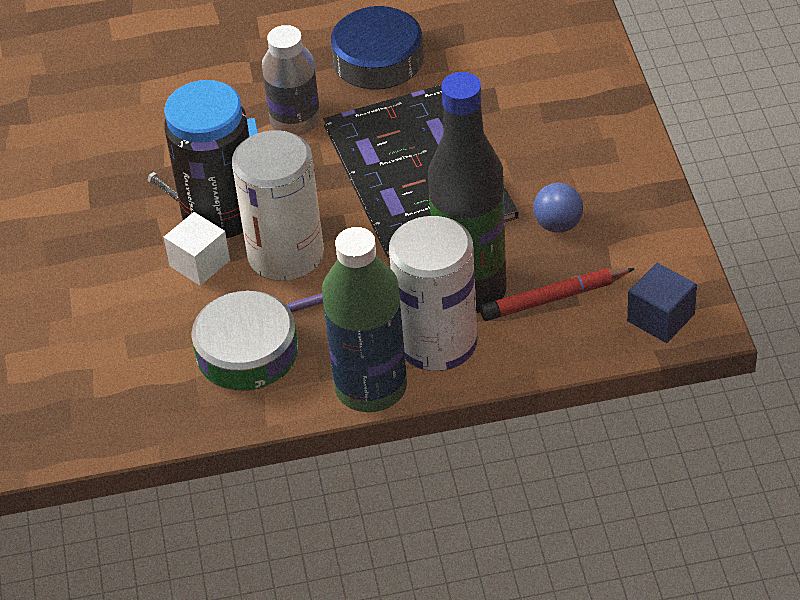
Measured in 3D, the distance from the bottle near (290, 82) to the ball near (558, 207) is 0.27 metres.
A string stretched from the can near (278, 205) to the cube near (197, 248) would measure 0.10 metres.
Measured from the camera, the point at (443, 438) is 2.60 metres away.
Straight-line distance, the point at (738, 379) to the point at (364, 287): 1.17 metres.
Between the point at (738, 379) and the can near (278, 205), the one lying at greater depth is the point at (738, 379).
